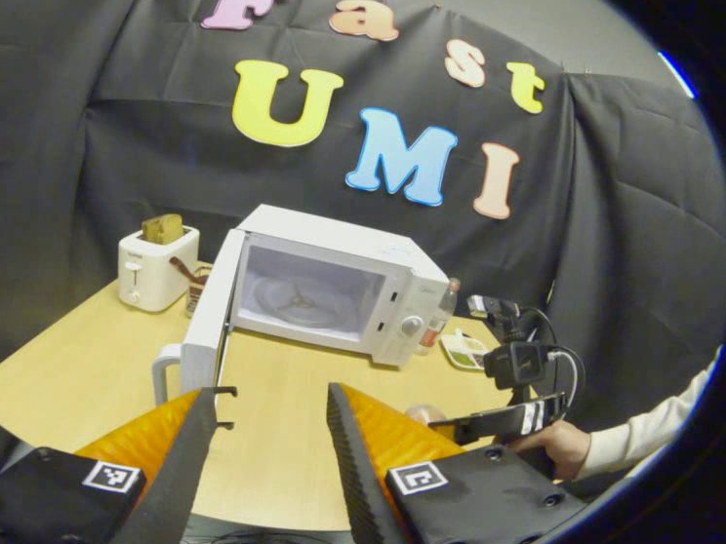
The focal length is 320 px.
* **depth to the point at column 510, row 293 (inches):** 50.7
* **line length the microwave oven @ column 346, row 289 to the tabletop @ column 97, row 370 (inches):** 23.6
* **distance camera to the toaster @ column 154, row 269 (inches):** 21.7
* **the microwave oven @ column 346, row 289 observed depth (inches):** 30.8
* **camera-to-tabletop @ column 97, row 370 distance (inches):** 14.5
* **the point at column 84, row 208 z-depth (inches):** 28.7
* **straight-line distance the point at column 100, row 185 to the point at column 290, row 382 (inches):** 37.3
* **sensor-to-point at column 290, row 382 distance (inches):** 22.1
